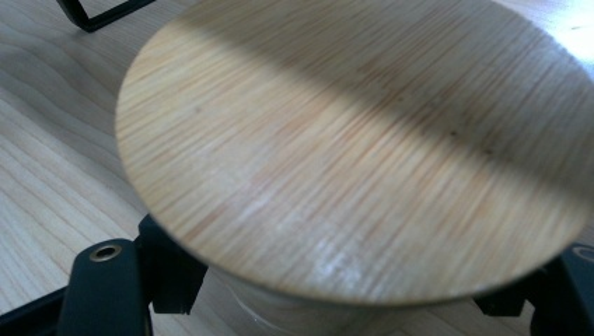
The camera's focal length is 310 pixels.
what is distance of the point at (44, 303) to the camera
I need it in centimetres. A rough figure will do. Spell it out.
six centimetres
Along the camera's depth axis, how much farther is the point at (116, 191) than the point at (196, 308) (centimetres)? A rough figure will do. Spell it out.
three centimetres
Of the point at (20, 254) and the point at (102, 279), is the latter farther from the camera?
no
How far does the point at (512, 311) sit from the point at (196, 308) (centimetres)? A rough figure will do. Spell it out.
ten centimetres
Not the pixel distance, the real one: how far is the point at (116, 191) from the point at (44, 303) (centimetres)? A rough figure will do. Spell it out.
nine centimetres
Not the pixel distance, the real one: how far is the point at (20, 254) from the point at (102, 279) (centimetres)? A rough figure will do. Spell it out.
ten centimetres
